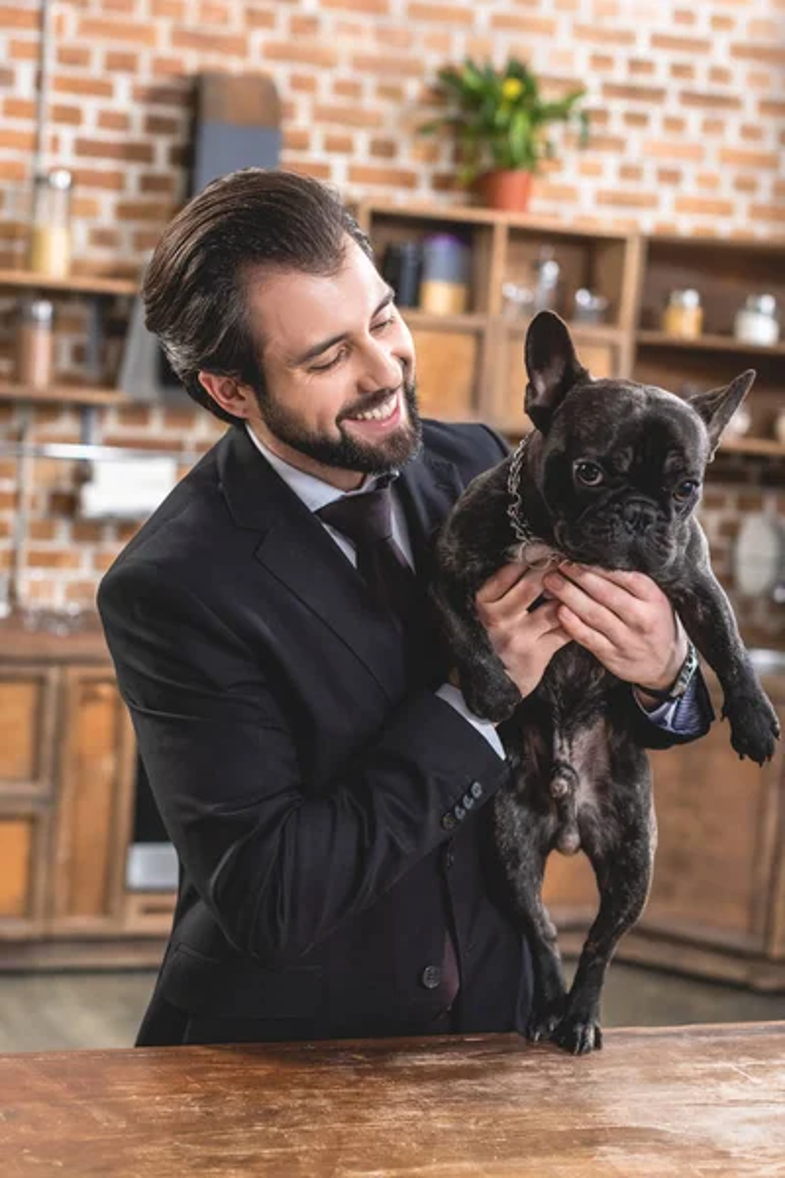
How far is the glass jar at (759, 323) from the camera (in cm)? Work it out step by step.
Endpoints: (756, 294), (756, 346)
True size ≈ 17.4 cm
Size in the image = 346 - 294 = 52 px
Focal length ≈ 1540 px
Depth = focal length × true size / size in the image = 1540 × 17.4 / 52 = 515.3 cm
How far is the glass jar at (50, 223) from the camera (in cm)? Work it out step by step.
Endpoints: (55, 167), (49, 279)
True size ≈ 33.9 cm
Size in the image = √((55 - 49)² + (279 - 167)²) = 112 px
Depth = focal length × true size / size in the image = 1540 × 33.9 / 112 = 466.1 cm
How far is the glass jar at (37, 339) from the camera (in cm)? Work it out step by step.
Endpoints: (35, 298), (34, 389)
True size ≈ 27.7 cm
Size in the image = √((35 - 34)² + (389 - 298)²) = 91 px
Depth = focal length × true size / size in the image = 1540 × 27.7 / 91 = 468.8 cm
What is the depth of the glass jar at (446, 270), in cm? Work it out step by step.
Endpoints: (445, 234), (442, 316)
True size ≈ 26.4 cm
Size in the image = √((445 - 442)² + (316 - 234)²) = 82 px
Depth = focal length × true size / size in the image = 1540 × 26.4 / 82 = 495.8 cm
